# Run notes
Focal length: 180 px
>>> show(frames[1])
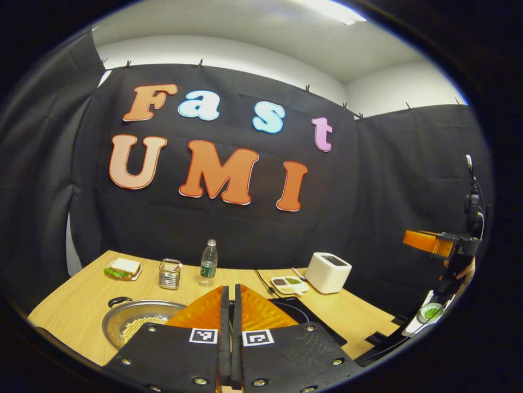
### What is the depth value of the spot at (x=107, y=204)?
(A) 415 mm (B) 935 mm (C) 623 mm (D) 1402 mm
C

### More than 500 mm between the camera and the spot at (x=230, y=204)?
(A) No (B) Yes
B

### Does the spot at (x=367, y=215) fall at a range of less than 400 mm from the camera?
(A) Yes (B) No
B

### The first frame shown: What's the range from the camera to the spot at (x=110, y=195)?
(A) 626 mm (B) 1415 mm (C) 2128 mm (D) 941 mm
A

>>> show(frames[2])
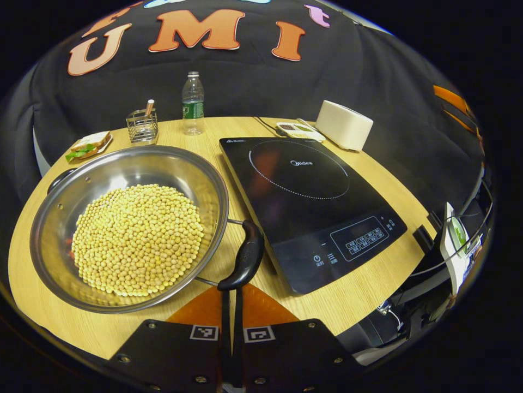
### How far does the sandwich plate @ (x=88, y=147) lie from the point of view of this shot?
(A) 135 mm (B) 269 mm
B

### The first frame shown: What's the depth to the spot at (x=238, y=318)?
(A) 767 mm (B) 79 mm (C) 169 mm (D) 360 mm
B

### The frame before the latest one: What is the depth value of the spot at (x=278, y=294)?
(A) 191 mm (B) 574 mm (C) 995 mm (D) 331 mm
B

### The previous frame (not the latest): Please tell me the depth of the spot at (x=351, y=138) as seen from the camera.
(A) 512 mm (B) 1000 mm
B

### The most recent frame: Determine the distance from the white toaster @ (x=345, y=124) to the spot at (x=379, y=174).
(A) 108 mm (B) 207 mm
B

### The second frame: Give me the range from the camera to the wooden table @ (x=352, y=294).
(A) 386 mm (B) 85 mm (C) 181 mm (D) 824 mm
C

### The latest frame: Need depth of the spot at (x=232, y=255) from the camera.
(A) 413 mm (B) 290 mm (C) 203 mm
C

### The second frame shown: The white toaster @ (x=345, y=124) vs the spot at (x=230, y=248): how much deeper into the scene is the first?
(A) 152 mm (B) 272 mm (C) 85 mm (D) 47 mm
B

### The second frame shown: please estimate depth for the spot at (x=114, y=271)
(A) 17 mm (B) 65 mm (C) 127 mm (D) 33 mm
C

